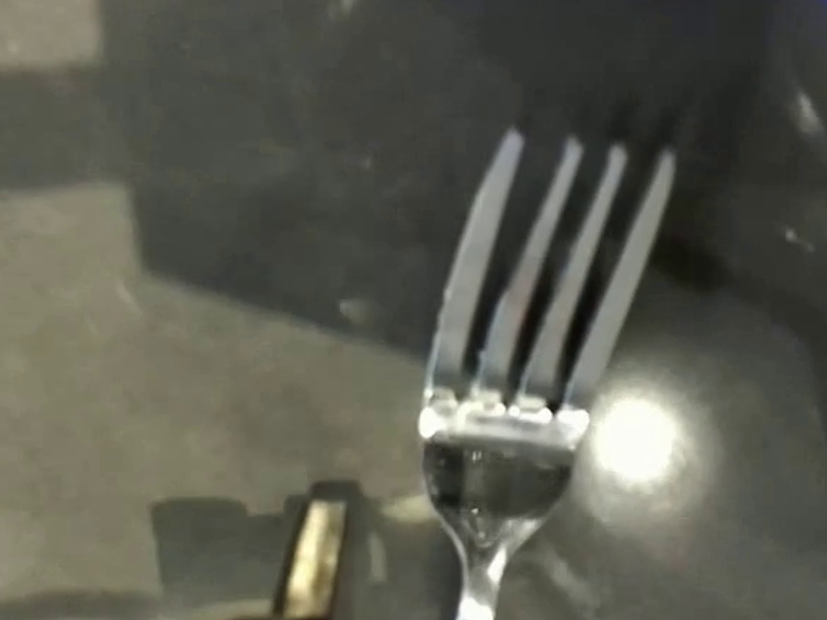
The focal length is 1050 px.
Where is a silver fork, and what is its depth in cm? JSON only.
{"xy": [503, 420], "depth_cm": 16.1}
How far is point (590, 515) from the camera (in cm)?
17.3
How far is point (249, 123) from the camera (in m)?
0.14
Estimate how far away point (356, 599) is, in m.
0.18
